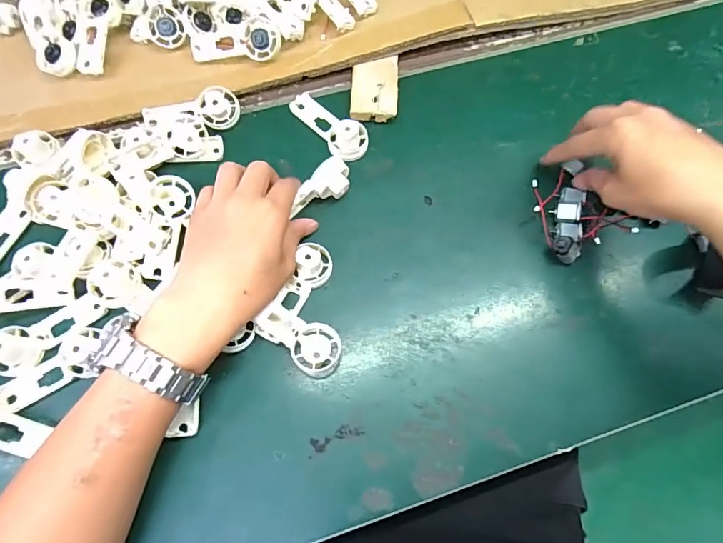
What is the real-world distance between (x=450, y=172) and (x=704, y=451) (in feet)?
3.336

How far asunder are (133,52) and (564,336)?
0.535 metres

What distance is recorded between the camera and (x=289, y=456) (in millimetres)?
346

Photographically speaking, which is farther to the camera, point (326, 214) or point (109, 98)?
point (109, 98)

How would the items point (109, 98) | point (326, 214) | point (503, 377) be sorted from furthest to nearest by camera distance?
point (109, 98) → point (326, 214) → point (503, 377)

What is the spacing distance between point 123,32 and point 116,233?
258mm

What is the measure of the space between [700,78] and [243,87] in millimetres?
505

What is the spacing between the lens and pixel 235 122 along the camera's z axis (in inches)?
17.59

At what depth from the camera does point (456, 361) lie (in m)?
0.376

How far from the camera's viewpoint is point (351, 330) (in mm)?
383

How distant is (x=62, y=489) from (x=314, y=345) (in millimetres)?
184

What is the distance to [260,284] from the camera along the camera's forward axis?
0.328 m

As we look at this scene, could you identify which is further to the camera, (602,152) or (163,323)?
(602,152)

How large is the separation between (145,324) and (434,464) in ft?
0.793

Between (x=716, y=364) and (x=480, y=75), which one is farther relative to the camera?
(x=480, y=75)

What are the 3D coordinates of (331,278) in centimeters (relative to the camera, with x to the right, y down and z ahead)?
(-2.7, 0.6, 39.7)

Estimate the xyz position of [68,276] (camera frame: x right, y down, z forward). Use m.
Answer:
(-0.244, 0.004, 0.363)

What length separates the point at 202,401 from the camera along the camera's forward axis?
13.93 inches

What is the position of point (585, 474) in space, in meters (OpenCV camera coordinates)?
(0.511, 0.462, 0.995)

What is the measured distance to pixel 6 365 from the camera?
0.347 metres

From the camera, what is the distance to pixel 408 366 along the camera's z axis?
373 mm

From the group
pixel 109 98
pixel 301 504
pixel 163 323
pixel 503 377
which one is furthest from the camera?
pixel 109 98

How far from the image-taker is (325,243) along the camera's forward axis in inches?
15.90
